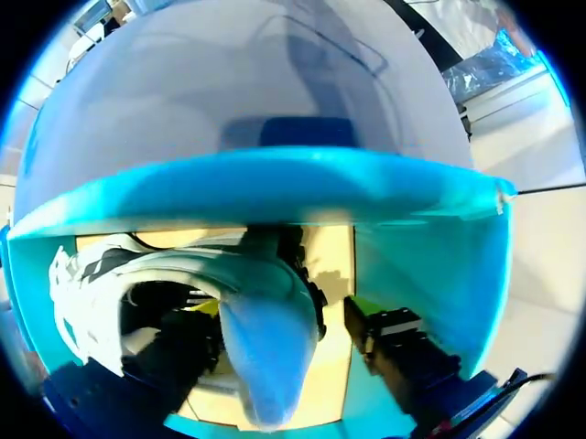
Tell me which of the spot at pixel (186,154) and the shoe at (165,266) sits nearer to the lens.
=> shoe at (165,266)
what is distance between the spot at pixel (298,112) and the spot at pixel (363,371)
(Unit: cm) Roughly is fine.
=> 26
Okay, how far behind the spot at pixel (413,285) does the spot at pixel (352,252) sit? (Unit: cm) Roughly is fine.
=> 8
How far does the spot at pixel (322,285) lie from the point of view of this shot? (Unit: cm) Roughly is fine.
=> 16
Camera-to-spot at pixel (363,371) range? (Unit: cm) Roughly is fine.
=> 13
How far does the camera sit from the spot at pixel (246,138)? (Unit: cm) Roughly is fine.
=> 16
